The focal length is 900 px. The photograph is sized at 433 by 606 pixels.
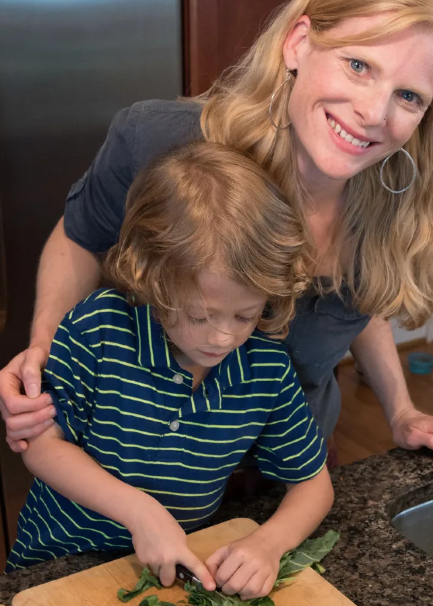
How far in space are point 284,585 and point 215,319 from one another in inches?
12.7

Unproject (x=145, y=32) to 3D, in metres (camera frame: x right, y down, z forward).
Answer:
(-0.17, -0.65, 2.17)

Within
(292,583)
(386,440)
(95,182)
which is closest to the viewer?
(292,583)

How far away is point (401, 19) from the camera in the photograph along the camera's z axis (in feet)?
3.52

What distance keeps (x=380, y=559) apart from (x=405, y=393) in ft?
1.42

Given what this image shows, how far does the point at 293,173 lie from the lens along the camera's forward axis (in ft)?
3.99

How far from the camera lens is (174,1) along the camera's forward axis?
7.21 ft

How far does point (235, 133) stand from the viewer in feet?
3.98

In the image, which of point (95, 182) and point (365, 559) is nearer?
point (365, 559)

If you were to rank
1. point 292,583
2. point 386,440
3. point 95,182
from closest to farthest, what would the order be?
point 292,583, point 95,182, point 386,440

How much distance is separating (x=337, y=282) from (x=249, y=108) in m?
0.28

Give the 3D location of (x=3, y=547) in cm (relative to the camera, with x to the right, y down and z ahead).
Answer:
(-57, 65, 241)

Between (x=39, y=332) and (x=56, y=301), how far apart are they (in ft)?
0.22

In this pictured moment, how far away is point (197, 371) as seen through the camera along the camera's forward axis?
1.19m

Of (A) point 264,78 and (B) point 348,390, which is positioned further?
(B) point 348,390

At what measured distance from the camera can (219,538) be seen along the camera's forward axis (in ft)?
3.70

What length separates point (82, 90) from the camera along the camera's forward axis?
212cm

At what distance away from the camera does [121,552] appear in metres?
1.16

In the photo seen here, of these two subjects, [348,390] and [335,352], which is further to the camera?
[348,390]

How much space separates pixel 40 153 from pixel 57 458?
116cm

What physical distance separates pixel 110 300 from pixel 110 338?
56 millimetres

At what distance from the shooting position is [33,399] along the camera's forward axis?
1.12m

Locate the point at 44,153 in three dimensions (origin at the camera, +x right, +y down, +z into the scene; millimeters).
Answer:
(-401, -350, 2121)
